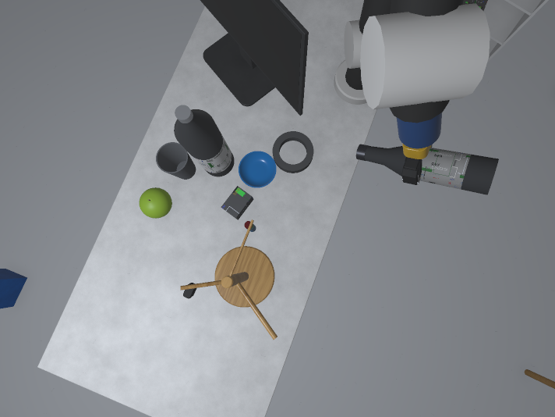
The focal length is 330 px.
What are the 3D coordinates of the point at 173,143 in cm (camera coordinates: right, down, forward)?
(-25.7, -16.0, 83.5)

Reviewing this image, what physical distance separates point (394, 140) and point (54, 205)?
1.84 meters

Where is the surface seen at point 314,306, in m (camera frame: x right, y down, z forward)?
(0.186, 0.490, 1.656)

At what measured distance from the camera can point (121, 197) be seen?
0.93 meters

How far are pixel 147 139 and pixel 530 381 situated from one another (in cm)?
197.5

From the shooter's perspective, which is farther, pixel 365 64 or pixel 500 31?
pixel 500 31

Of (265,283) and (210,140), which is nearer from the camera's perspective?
(210,140)

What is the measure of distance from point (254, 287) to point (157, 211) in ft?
1.03

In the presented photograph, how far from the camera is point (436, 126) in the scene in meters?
0.46

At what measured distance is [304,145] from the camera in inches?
36.56

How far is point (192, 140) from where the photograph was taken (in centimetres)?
68.3

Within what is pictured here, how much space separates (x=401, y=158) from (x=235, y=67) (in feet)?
1.99

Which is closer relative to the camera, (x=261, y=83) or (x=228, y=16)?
(x=228, y=16)

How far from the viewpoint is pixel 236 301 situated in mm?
863

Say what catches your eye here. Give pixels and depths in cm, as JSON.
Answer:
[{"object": "bottle", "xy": [439, 166], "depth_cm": 54.8}, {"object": "box", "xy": [237, 202], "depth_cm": 87.8}, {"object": "monitor", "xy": [256, 37], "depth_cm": 73.9}]

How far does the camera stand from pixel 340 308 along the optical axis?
164.8 cm

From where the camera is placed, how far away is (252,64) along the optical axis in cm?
94.9

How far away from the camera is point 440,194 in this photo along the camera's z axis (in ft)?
5.63
